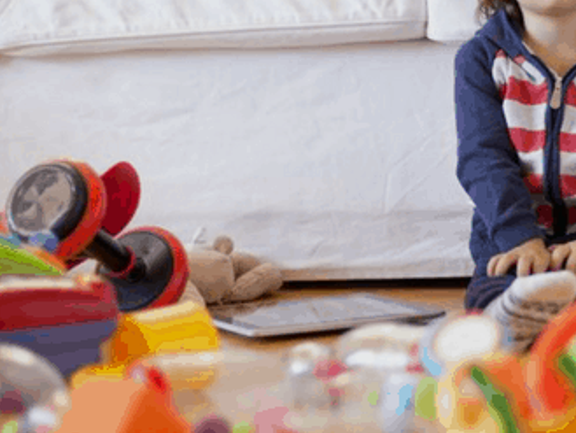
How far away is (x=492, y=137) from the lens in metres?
1.95

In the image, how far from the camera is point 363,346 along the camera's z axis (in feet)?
4.33

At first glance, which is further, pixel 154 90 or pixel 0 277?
pixel 154 90

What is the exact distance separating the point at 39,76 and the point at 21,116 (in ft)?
0.23

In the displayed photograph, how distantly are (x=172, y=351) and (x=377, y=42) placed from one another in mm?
700

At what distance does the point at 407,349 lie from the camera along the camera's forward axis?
51.9 inches

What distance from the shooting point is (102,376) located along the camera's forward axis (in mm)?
1272

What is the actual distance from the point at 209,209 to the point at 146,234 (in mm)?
284

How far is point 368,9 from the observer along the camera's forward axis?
2038 mm

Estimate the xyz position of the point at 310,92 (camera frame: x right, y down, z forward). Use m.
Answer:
(0.03, -0.19, 2.14)

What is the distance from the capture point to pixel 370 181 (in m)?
2.14

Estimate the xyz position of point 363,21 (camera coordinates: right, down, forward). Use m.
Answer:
(0.11, -0.29, 2.04)

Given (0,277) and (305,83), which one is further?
(305,83)

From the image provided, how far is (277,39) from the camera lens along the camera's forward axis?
82.4 inches

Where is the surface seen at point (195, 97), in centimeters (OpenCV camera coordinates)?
(-14, -18, 217)

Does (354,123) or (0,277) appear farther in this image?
(354,123)

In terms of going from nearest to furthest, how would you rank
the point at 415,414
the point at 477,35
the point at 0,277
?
the point at 415,414 < the point at 0,277 < the point at 477,35

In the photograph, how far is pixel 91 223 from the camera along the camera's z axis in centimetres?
167

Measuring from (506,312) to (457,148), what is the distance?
44 centimetres

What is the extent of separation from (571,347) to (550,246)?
779 mm

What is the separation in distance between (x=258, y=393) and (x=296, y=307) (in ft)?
1.97

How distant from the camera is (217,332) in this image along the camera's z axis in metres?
1.84

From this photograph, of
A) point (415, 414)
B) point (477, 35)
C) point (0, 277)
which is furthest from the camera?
point (477, 35)
